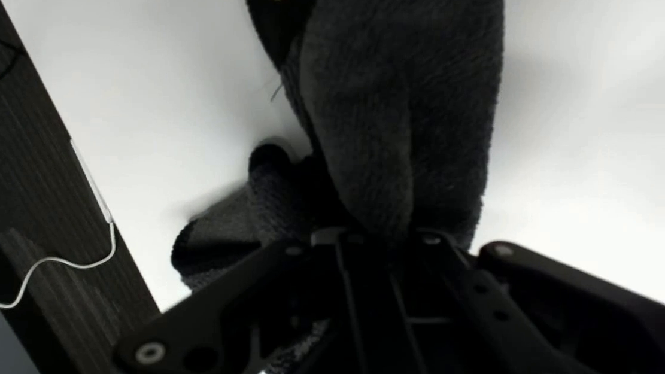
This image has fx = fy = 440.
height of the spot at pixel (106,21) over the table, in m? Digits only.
0.000
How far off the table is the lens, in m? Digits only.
0.168
